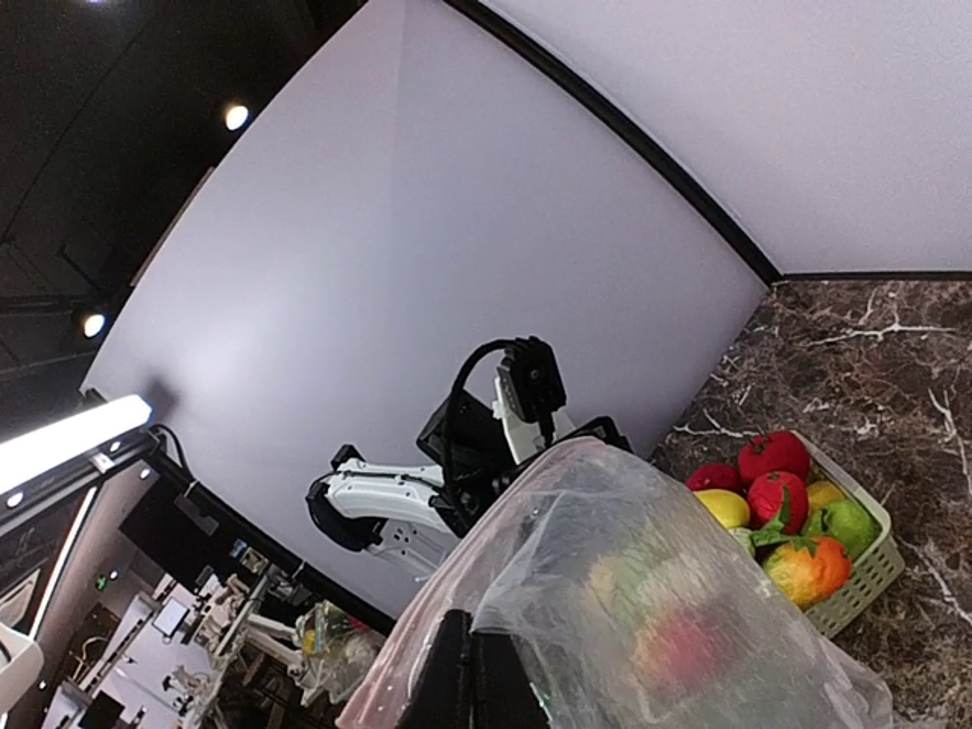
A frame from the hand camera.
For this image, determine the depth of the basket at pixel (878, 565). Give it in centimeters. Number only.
33.5
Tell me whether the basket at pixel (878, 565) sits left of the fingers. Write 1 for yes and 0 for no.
0
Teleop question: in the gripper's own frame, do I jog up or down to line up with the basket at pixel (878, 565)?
down
